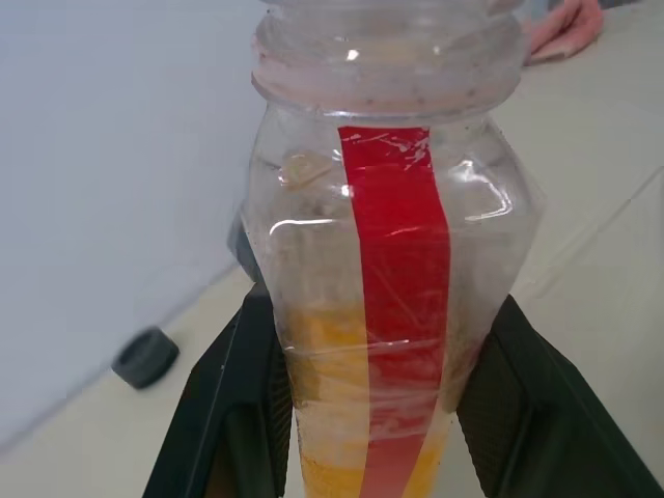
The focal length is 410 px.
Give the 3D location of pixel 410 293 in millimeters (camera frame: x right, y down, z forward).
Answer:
(11, 6, 60)

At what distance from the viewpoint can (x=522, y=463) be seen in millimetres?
63

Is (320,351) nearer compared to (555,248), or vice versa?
(320,351)

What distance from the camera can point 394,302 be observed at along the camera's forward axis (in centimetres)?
6.0

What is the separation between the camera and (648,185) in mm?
310

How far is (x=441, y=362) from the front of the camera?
6.5 centimetres

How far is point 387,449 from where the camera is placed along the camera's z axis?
0.07 meters

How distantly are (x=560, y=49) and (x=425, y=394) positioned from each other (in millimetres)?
684

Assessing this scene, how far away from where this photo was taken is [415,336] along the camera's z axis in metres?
0.06

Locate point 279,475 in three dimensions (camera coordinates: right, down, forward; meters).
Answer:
(-0.009, 0.037, 0.068)

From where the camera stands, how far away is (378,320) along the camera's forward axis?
61mm

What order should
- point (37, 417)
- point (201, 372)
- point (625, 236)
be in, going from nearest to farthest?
point (201, 372) < point (625, 236) < point (37, 417)

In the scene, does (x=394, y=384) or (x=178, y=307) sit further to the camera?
(x=178, y=307)

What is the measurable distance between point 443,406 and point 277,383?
29mm

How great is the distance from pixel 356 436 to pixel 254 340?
2.6 centimetres

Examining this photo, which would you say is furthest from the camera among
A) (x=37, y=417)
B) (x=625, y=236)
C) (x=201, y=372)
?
(x=37, y=417)

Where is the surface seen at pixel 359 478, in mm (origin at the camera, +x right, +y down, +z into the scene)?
(5, 44, 79)

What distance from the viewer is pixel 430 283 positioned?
61 millimetres

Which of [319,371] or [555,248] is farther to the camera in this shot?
[555,248]

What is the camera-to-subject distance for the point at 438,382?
0.220 feet

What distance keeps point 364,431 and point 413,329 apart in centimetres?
2.3

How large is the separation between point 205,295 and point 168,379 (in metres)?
0.13

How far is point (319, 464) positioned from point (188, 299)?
51.4 centimetres
